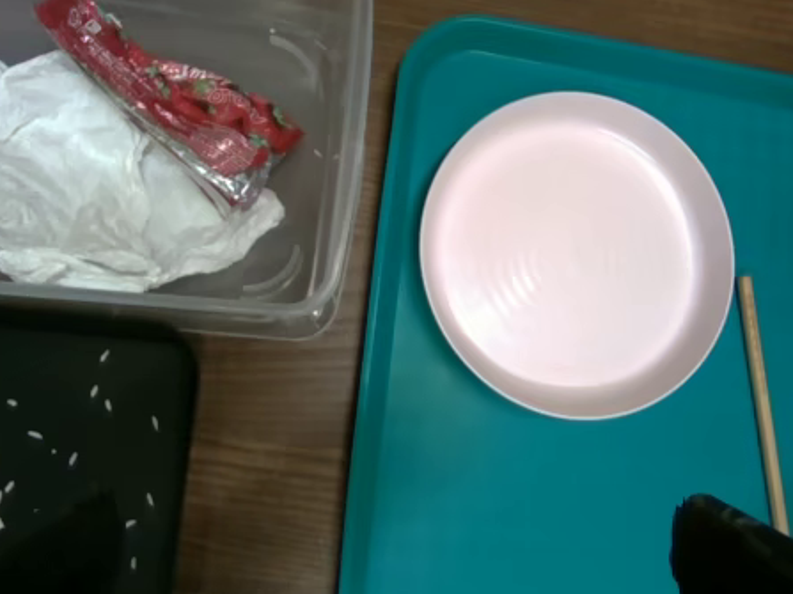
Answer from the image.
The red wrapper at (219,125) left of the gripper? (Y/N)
Y
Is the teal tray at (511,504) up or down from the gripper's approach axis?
down
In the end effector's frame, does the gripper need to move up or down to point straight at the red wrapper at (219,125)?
up
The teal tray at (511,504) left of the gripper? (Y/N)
N
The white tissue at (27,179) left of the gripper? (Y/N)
Y
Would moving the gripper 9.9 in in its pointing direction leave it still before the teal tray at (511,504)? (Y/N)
N
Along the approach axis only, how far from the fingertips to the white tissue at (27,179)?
20.7 cm
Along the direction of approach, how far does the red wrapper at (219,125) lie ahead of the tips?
22.7 cm
